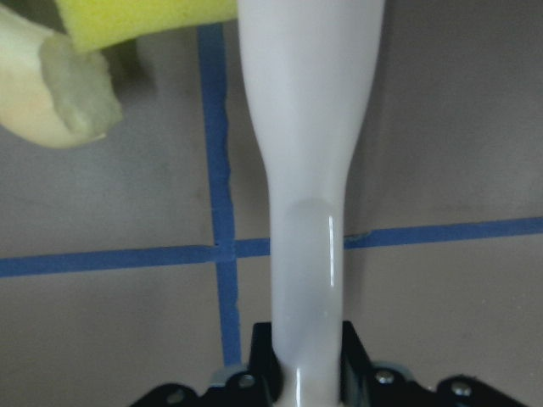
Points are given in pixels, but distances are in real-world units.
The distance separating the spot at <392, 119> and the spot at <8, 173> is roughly 0.158 m.
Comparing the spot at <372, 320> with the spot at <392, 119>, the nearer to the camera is the spot at <392, 119>.
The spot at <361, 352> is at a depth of 0.130 m.
